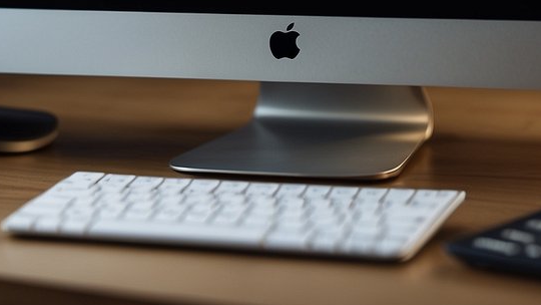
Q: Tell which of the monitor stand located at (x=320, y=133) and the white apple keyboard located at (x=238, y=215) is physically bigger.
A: The white apple keyboard.
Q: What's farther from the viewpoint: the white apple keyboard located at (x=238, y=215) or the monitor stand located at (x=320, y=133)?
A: The monitor stand.
